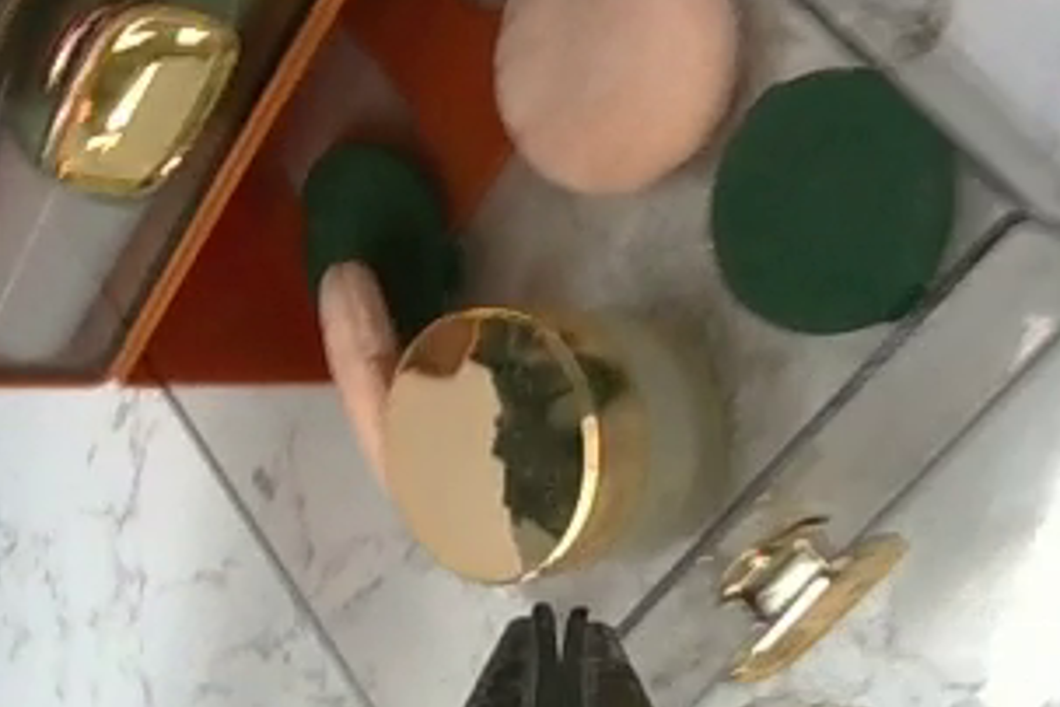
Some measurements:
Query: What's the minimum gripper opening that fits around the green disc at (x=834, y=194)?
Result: 1.9 in
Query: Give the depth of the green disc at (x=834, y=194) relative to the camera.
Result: 10.3 in
